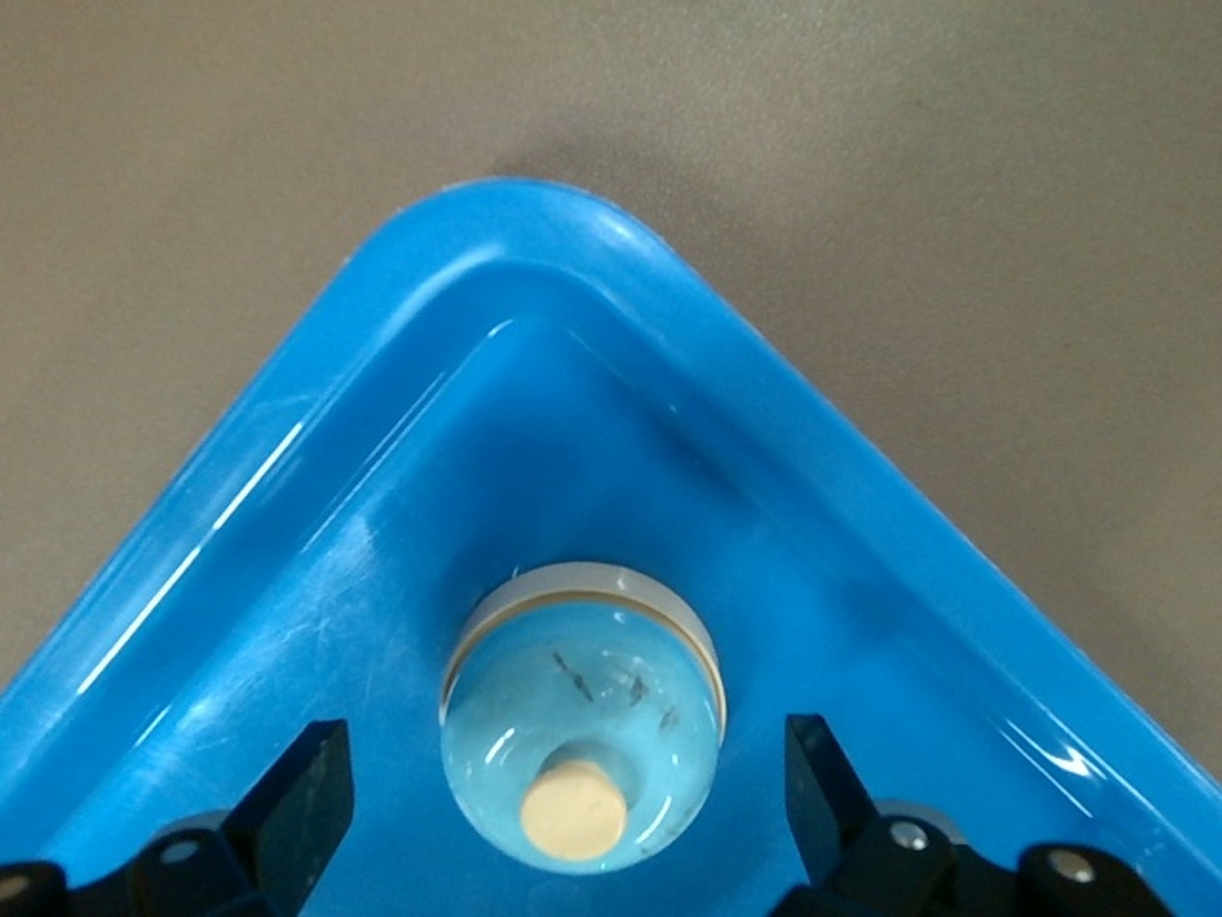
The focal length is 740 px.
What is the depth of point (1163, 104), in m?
0.147
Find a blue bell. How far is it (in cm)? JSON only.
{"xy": [585, 717], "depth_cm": 13.9}
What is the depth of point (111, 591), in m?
0.132
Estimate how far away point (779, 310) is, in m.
0.157
